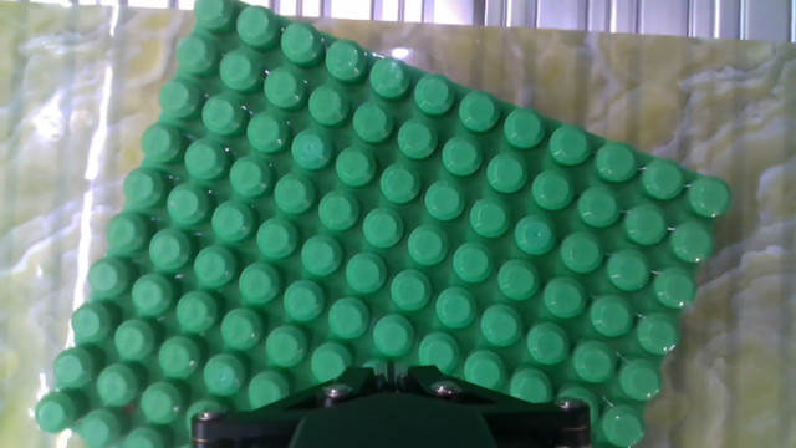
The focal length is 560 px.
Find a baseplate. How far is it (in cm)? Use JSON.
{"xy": [371, 219], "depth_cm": 37.0}
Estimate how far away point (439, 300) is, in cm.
36.7
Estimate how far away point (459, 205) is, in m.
0.369
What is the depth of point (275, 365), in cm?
37.2
